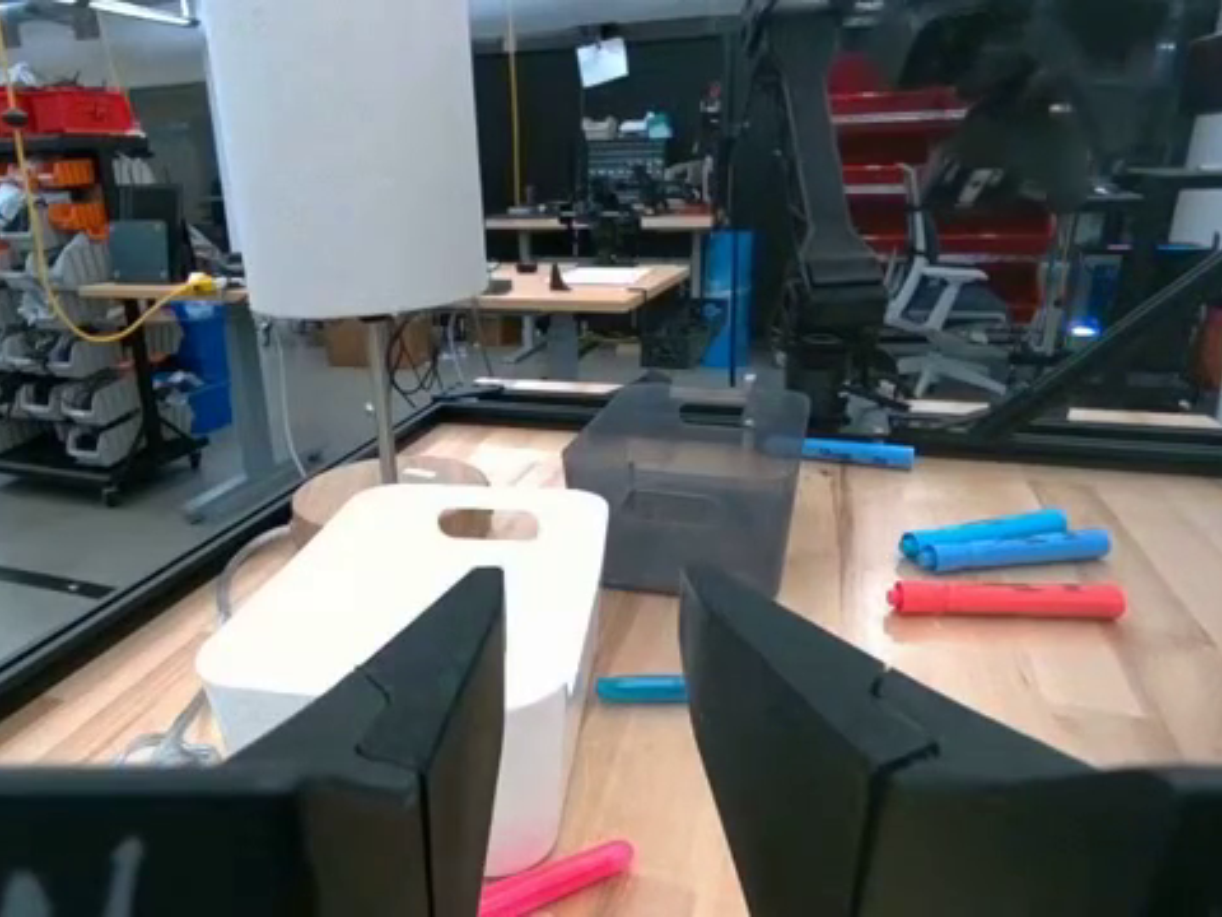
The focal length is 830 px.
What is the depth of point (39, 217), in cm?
259.9
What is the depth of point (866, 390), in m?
0.746
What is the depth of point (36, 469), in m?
2.983
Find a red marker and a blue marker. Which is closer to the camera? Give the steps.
Red marker: pixel (1029, 599), depth ≈ 45.2 cm
Blue marker: pixel (1073, 546), depth ≈ 51.3 cm
Comparison: 45.2 < 51.3
Answer: red marker
